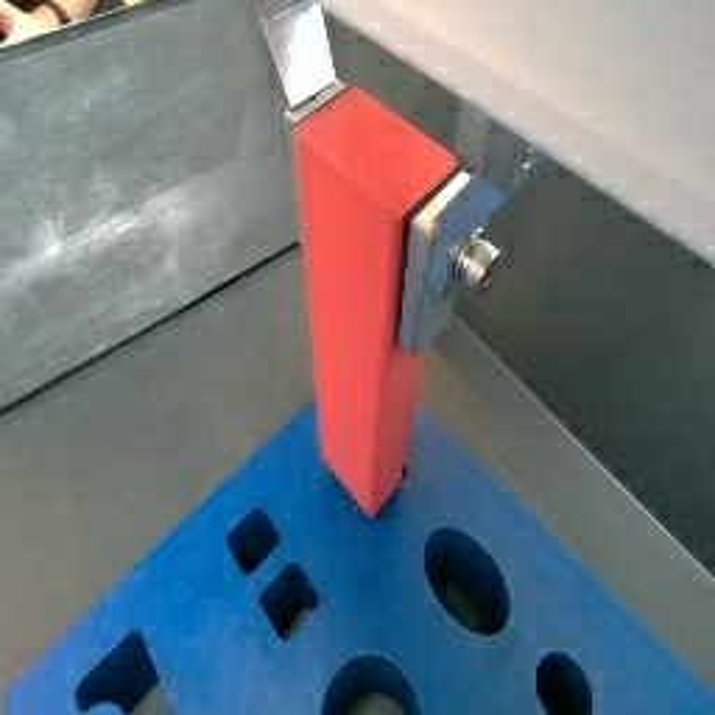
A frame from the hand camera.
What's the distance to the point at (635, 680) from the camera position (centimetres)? 18.3 centimetres
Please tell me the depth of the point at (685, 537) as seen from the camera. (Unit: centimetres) 25.8 centimetres
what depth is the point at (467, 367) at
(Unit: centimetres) 34.5 centimetres
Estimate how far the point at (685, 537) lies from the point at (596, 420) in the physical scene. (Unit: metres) 0.069 metres
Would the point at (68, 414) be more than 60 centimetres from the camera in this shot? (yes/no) no
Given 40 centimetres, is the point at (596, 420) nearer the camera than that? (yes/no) yes
